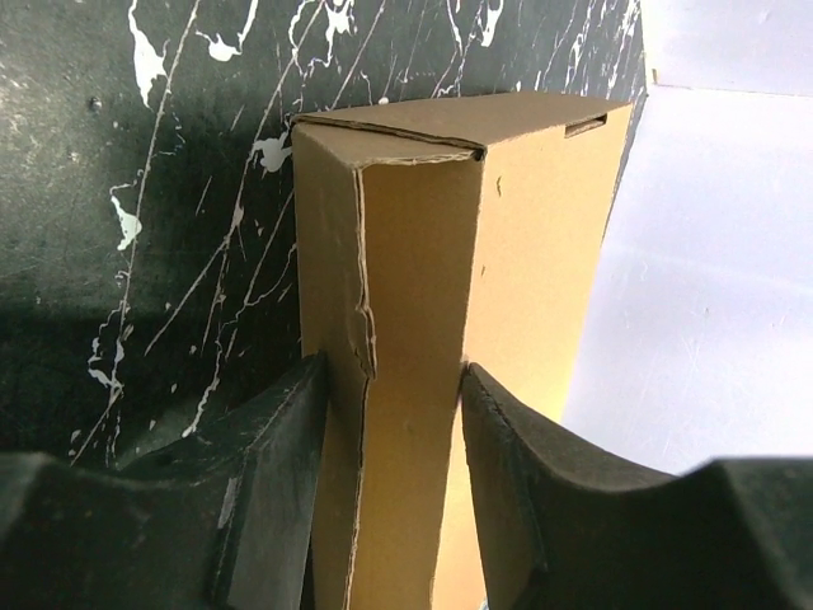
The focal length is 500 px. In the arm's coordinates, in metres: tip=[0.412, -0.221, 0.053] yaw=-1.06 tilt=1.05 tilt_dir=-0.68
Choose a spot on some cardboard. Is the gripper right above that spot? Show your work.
Cardboard: at (452, 215)
Spot straight below the gripper: (391, 371)
Offset right in the image ≈ -0.001 m
Offset up in the image ≈ 0.052 m
Image right, in the arm's axes = (cos(yaw), sin(yaw)) = (cos(-1.06), sin(-1.06)) = (0.489, -0.872)
Image up, in the arm's axes = (-sin(yaw), cos(yaw)) = (0.872, 0.489)
Move = offset right × image right + offset up × image up = -0.001 × (0.489, -0.872) + 0.052 × (0.872, 0.489) = (0.045, 0.026) m
Target = tip + move = (0.412, -0.221) + (0.045, 0.026) = (0.457, -0.195) m
Distance to move = √(0.045² + 0.026²) = 0.052 m
Lined up (within 0.02 m)? 0.052 ≥ 0.02, so no
